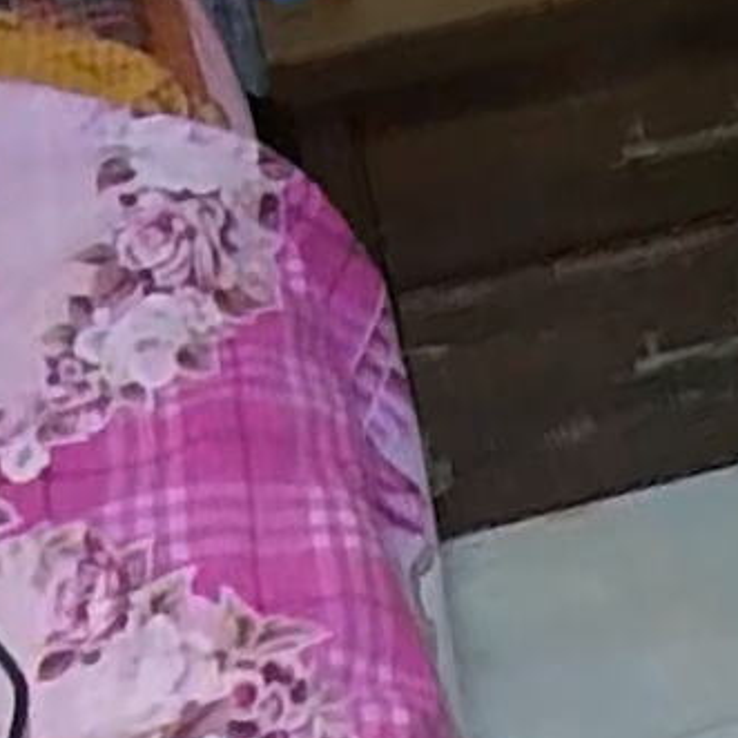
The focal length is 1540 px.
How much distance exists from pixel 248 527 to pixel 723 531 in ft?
1.790

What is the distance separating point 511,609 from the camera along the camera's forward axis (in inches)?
42.43

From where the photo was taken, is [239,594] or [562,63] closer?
[239,594]

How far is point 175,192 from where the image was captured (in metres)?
0.710

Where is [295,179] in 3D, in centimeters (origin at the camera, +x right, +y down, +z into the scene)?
(-3.6, -9.1, 74.3)

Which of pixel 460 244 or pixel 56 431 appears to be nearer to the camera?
pixel 56 431

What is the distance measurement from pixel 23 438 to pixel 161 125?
178 millimetres

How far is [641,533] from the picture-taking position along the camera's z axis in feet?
3.571

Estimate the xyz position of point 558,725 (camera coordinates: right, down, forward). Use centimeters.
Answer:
(12.8, 23.7, 105.8)

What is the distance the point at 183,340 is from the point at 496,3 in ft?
0.819

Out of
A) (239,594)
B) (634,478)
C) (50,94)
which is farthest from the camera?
(634,478)

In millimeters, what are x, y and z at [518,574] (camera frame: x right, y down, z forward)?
(104, 141, 1090)

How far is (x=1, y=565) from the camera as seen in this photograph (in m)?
0.605

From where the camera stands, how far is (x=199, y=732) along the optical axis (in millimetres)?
553

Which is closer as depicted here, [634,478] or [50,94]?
[50,94]

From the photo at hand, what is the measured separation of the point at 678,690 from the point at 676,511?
122mm

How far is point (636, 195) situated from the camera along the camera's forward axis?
88.4 cm

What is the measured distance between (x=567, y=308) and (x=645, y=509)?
0.223 meters

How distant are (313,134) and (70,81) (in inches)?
5.04

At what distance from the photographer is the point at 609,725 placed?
1.049m

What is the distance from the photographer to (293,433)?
64.4cm

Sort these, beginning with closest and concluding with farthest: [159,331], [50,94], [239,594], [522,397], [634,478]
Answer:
[239,594]
[159,331]
[50,94]
[522,397]
[634,478]

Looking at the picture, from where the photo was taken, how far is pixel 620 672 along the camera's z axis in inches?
41.59
